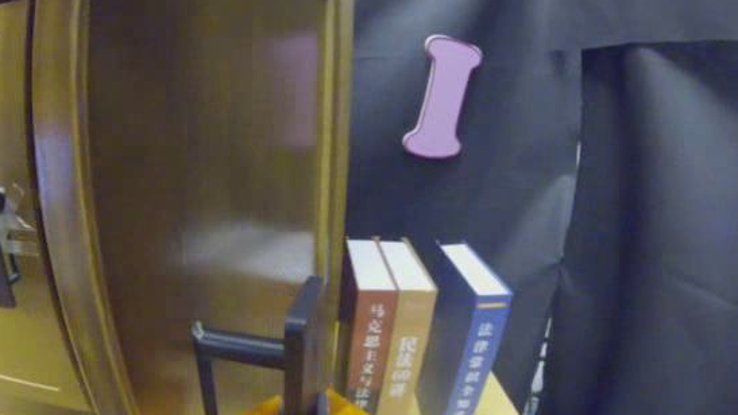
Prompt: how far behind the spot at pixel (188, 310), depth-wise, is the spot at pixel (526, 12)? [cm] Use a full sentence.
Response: From the camera, the spot at pixel (526, 12) is more distant than the spot at pixel (188, 310) by 76.4 cm.

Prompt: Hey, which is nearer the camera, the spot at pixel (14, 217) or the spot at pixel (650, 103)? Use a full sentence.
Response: Between the spot at pixel (14, 217) and the spot at pixel (650, 103), the one that comes first in depth is the spot at pixel (14, 217).

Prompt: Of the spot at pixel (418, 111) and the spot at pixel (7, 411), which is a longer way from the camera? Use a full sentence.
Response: In this photo, of the spot at pixel (418, 111) and the spot at pixel (7, 411), the more distant one is the spot at pixel (418, 111).

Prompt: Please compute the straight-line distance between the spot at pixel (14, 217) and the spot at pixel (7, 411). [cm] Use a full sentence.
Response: The distance from the spot at pixel (14, 217) to the spot at pixel (7, 411) is 40.5 cm.

